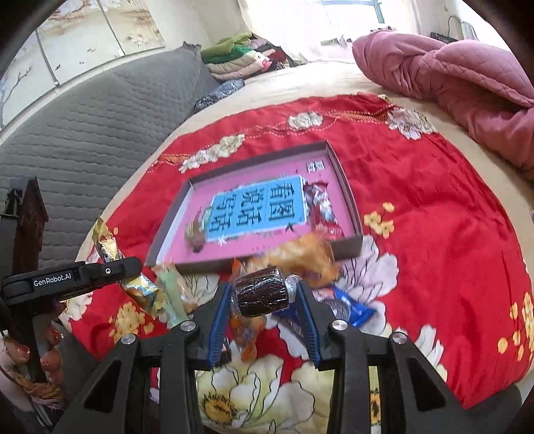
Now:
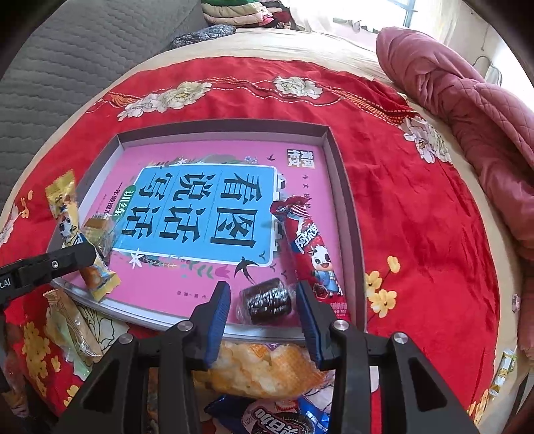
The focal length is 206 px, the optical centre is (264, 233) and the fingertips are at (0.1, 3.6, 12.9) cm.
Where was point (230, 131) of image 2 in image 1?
[266, 162]
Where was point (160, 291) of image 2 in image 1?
[240, 251]
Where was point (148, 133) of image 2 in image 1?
[209, 175]
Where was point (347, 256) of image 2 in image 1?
[350, 209]
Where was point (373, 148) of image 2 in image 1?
[362, 144]
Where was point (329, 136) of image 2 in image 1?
[329, 146]
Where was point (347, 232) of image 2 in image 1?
[348, 197]
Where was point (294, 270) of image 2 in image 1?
[319, 222]
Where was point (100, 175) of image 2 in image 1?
[182, 206]
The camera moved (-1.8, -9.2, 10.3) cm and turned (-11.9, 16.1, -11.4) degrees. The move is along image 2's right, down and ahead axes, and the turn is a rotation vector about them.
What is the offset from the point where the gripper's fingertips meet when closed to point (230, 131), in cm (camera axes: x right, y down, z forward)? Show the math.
Same point in image 1: (266, 162)
Lens distortion: too large to triangulate
Depth: about 23.1 cm
Right of the camera: about -4.2 cm
Down from the camera: about -12.8 cm
Offset = (right, down, depth) - fingertips = (-4.2, -12.8, 23.1) - (0.1, 3.6, 12.9) = (-4.3, -16.4, 10.2) cm
Between the fingers? no
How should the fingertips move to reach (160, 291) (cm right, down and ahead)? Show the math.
Same point in image 1: (240, 251)
Lens distortion: too large to triangulate
Depth: about 14.8 cm
Right of the camera: about -8.6 cm
Down from the camera: about 4.7 cm
Offset = (right, down, depth) - fingertips = (-8.6, 4.7, 14.8) - (0.1, 3.6, 12.9) = (-8.7, 1.1, 1.9) cm
Between the fingers? no
